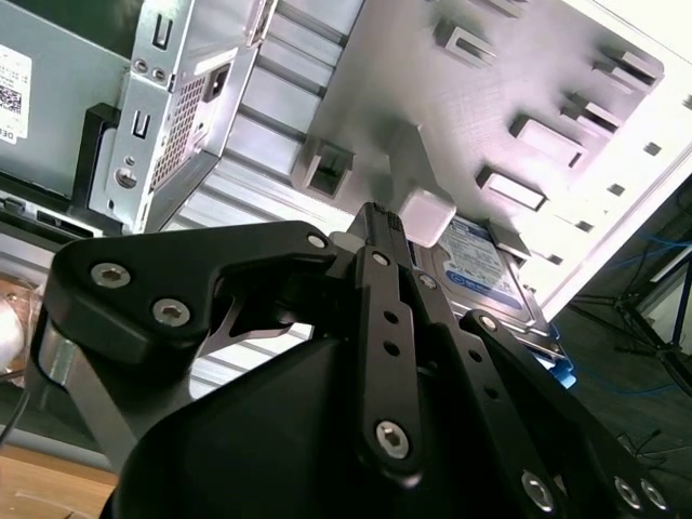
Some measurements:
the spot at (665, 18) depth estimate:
12 in.
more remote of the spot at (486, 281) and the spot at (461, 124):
The spot at (461, 124).
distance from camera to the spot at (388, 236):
6 in.
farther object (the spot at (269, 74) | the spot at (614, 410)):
The spot at (614, 410).
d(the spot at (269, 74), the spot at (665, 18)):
11 in.
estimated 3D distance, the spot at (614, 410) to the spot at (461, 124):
71 in.
